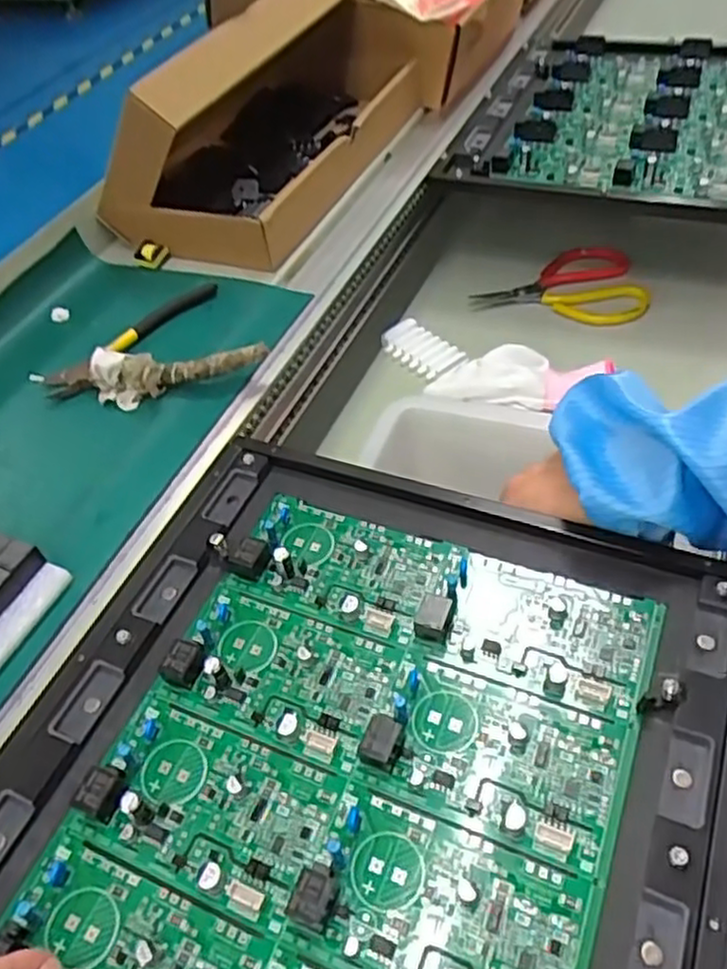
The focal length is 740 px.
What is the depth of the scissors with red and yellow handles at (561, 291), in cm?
72.7
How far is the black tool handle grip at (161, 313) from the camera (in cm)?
57.5
